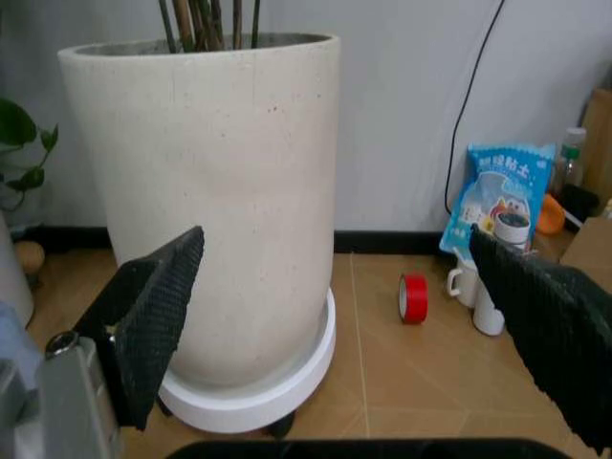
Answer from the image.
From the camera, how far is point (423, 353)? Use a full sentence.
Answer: The depth of point (423, 353) is 71.7 cm.
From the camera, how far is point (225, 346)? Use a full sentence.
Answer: The depth of point (225, 346) is 46.2 cm.
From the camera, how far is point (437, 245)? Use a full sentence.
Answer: The depth of point (437, 245) is 97.8 cm.
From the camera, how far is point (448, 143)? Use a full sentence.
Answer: The depth of point (448, 143) is 87.7 cm.
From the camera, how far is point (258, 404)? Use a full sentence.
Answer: The depth of point (258, 404) is 51.7 cm.
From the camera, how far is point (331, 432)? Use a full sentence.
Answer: The depth of point (331, 432) is 58.4 cm.
